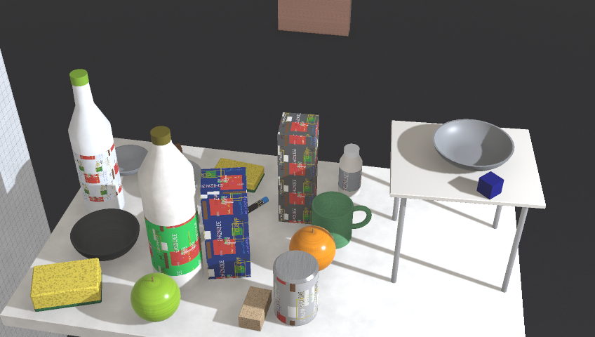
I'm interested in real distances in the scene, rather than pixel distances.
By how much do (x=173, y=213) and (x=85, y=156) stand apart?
0.887 ft

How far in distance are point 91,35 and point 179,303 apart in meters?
2.48

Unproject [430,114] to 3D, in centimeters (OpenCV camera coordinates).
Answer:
(52.8, -21.6, 294.7)

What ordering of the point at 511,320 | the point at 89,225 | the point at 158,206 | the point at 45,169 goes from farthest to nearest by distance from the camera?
the point at 45,169 > the point at 89,225 > the point at 511,320 > the point at 158,206

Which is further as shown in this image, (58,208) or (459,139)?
(58,208)

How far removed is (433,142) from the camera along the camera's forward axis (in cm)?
122.1

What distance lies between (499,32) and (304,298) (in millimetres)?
2617

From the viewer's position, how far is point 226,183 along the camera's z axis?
1.22 m

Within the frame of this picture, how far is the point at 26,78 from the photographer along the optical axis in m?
3.14

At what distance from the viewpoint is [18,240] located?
5.707 feet

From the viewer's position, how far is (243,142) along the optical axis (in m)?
2.79

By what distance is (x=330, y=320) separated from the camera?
1.25 meters

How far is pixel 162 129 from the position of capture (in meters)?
1.14

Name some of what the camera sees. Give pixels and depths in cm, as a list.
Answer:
- bottle (171, 211): 117.9 cm
- bowl (473, 144): 126.1 cm

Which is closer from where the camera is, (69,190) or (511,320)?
(511,320)

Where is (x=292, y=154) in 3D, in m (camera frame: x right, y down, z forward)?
(-0.009, -0.026, 1.330)

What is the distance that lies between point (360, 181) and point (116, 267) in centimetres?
50.0

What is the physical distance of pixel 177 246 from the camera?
1226 mm
